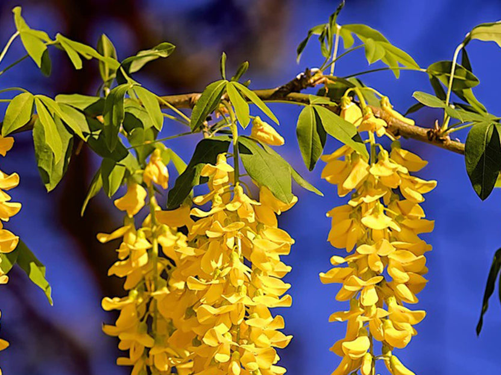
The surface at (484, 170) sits 0.610 m from the camera.
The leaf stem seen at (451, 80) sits 0.651 m from the camera.
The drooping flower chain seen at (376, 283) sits 0.610 m from the camera.
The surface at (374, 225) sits 0.606 m from the camera.
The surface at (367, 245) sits 0.611 m from the camera.
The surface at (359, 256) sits 0.610 m from the camera.
